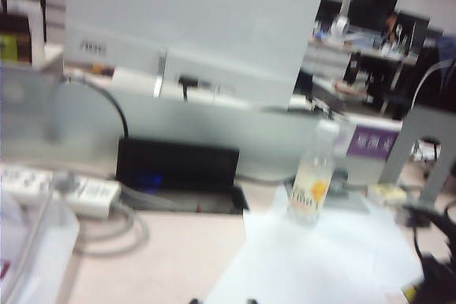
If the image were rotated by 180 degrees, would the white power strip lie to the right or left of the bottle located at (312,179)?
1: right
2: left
1
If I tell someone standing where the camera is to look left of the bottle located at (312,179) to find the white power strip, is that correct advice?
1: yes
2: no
1
